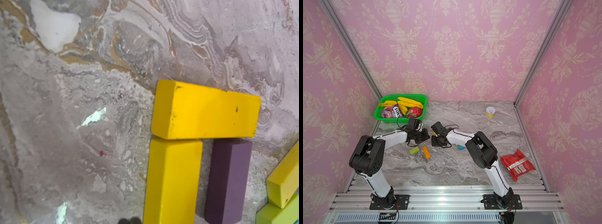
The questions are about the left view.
Query: Camera-wise, the surface at [231, 29] or the short yellow block located at [172, 193], which is closer? Answer in a sentence.
Result: Of the two, the surface at [231, 29] and the short yellow block located at [172, 193], the one nearest the camera is the short yellow block located at [172, 193].
Query: What distance is the pale yellow block located at [293, 174] from the camera at? Answer in a sentence.
Result: In this image, the depth of the pale yellow block located at [293, 174] is roughly 237 millimetres.
Query: How far from the camera would you say the long yellow block located at [204, 110] is? Answer in a sentence.
Result: Relative to the camera, the long yellow block located at [204, 110] sits at a depth of 133 millimetres.
Query: How far are the green block located at [276, 223] and the long yellow block located at [204, 110] from each other? Answer in a sentence.
Result: Between the green block located at [276, 223] and the long yellow block located at [204, 110], the distance is 163 millimetres.
